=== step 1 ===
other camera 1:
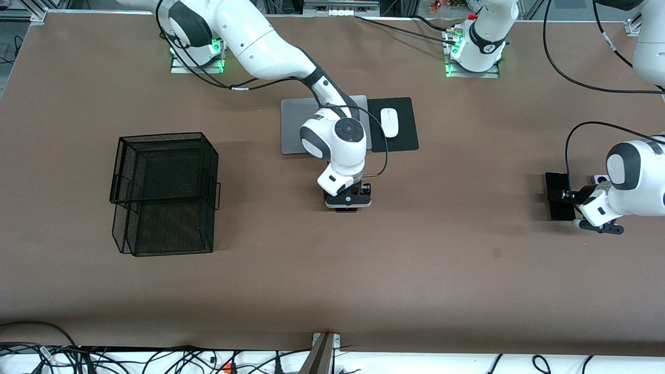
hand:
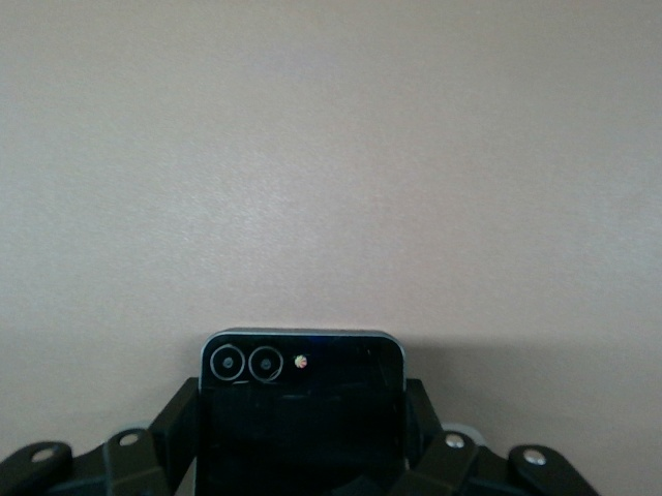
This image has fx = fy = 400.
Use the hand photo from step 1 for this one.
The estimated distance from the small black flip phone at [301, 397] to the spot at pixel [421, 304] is 57 millimetres.
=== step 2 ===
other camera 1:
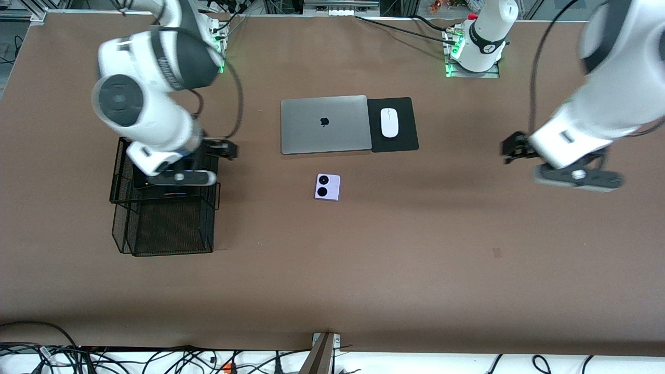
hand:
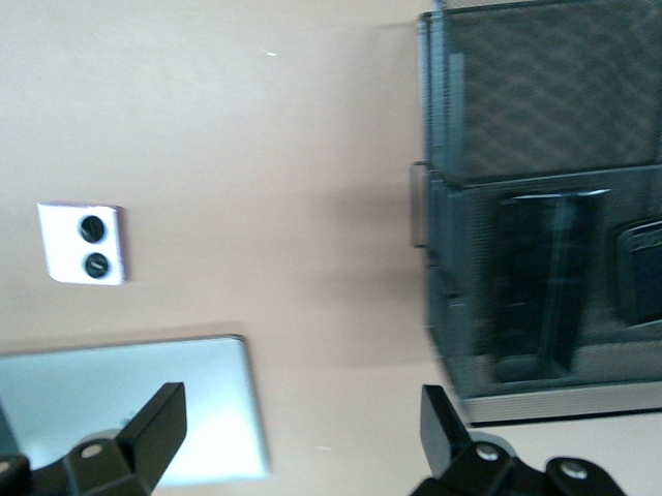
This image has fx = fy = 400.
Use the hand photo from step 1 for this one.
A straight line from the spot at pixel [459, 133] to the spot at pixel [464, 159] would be 11 millimetres long.
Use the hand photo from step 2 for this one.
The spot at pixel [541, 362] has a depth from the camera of 329 millimetres.
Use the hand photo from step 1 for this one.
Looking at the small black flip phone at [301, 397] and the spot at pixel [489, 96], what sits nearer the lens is the small black flip phone at [301, 397].
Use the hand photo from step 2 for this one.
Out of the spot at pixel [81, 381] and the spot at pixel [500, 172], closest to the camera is the spot at pixel [500, 172].
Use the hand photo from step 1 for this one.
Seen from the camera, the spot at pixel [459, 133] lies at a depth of 165 millimetres.
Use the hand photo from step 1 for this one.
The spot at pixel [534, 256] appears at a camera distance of 160 millimetres.
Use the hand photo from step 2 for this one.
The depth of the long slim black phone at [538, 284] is 305 millimetres.
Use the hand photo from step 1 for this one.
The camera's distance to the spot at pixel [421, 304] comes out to 157 millimetres.
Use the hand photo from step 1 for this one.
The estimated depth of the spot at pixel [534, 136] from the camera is 165 millimetres.
